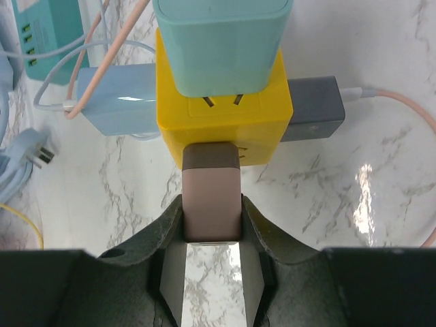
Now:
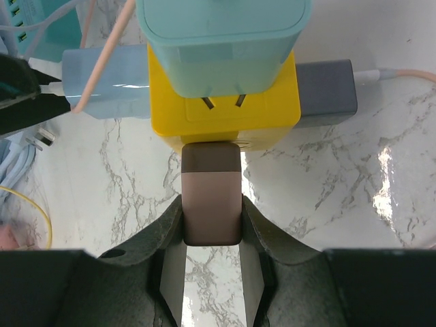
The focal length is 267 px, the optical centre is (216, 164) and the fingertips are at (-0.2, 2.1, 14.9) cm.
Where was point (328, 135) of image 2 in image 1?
[315, 166]
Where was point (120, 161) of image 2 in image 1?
[119, 182]
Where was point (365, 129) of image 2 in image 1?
[346, 162]
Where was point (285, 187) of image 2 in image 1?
[275, 211]
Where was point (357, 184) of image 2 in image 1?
[340, 210]
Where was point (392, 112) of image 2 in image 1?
[368, 149]
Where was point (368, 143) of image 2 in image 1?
[348, 175]
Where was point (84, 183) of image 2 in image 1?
[82, 201]
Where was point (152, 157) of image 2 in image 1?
[151, 179]
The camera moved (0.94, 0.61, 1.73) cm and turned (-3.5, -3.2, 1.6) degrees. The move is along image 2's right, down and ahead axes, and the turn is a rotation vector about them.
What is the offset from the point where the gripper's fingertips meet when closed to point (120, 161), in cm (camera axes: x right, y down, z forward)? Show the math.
Match in image 1: (119, 182)
Lens distortion: small
With the camera's turn undone = (119, 182) rotated by (3.5, 3.2, -1.6) degrees = (136, 168)
Shift in x = 136 - 120 = 16 px
Pixels from centre = 136 - 216 = -80 px
Depth = (focal length * move right - pixels from centre * move ahead) / shift = (267 * 0.94 - (-80) * 1.73) / 16 = (250.98 - (-138.4)) / 16 = 389.38 / 16 = 24.3 cm
Right of the camera = (x - centre x) * depth / focal length = (120 - 216) * 24.3 / 267 = -8.7 cm
Down from the camera = (y - centre y) * depth / focal length = (161 - 164) * 24.3 / 267 = -0.3 cm
From the fingertips = (right, down, depth) - fingertips = (-8.7, -0.3, 24.3) - (-0.2, 2.1, 14.9) = (-8.5, -2.4, 9.4) cm
Would closing now pinch that exact spot? no
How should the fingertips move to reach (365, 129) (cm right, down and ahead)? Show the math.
Match in image 1: (346, 162)
Lens distortion: small, but the point shifts too little to triangulate reliably
Depth by eye ~ 14.8 cm
Right of the camera = (x - centre x) * depth / focal length = (365 - 216) * 14.8 / 267 = 8.3 cm
Down from the camera = (y - centre y) * depth / focal length = (129 - 164) * 14.8 / 267 = -1.9 cm
From the fingertips = (right, down, depth) - fingertips = (8.3, -1.9, 14.8) - (-0.2, 2.1, 14.9) = (8.5, -4.0, -0.1) cm
Would closing now pinch that exact spot? no
